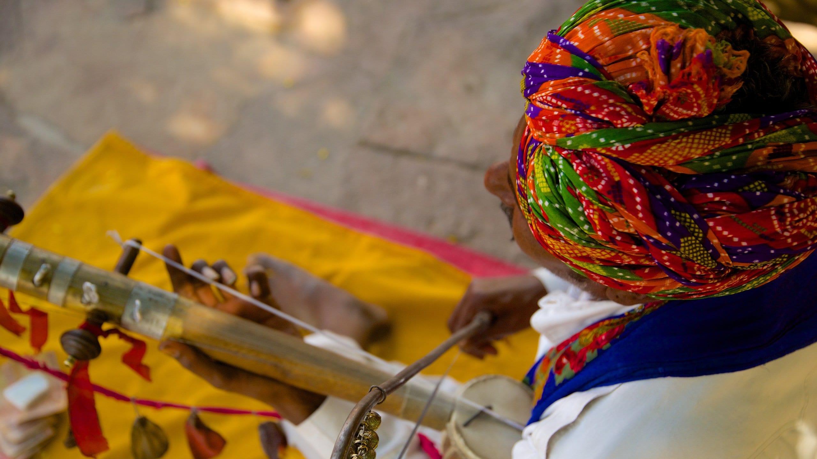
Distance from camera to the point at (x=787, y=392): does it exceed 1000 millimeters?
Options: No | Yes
No
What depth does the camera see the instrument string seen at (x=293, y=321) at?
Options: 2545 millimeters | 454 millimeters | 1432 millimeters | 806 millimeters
806 millimeters
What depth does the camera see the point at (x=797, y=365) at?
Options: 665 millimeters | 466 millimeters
665 millimeters
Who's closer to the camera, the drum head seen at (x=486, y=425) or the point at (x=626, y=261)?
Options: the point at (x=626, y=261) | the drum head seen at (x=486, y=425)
the point at (x=626, y=261)
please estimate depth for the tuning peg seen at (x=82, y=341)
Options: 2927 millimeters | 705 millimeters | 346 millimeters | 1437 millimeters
705 millimeters
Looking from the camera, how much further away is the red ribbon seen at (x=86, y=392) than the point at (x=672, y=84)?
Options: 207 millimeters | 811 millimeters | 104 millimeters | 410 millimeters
207 millimeters
